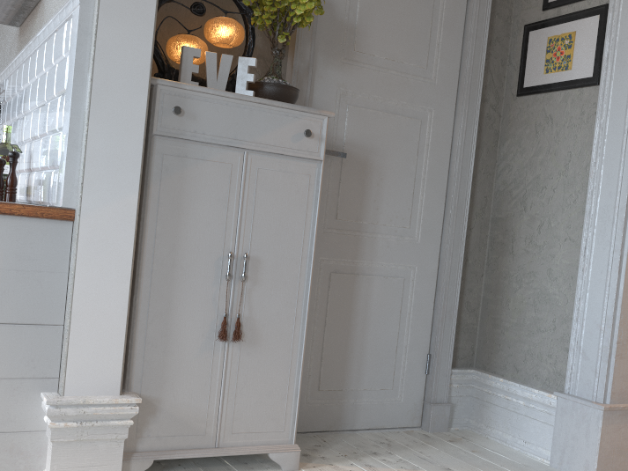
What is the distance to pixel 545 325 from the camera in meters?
3.31

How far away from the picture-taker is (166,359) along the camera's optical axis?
2.56 metres

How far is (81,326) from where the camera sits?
2389mm

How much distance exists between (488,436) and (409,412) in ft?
1.26

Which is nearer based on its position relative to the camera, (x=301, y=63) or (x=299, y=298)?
(x=299, y=298)

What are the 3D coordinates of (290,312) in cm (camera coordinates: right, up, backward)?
(-8, -27, -276)

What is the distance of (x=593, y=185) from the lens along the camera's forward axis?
3.12 meters

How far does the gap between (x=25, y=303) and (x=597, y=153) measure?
2204 mm

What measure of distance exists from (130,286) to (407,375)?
4.97ft

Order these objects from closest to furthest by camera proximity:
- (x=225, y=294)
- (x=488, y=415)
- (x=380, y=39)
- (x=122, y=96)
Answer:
(x=122, y=96), (x=225, y=294), (x=380, y=39), (x=488, y=415)

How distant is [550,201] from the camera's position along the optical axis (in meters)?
3.35

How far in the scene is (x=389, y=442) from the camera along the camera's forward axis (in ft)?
10.8

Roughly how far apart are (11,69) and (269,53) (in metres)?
1.41

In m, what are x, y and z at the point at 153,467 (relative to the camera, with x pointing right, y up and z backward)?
(-0.55, -0.80, -2.68)

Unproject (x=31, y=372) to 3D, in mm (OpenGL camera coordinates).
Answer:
(-851, -415, -2379)

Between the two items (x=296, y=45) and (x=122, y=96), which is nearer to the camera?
(x=122, y=96)

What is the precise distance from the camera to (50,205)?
2.59m

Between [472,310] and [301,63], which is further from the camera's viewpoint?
[472,310]

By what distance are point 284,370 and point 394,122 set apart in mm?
1236

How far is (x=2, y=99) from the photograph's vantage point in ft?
13.3

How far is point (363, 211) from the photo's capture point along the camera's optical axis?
3.34 meters

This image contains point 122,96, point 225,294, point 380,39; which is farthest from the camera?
point 380,39

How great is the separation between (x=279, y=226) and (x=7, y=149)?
107 cm
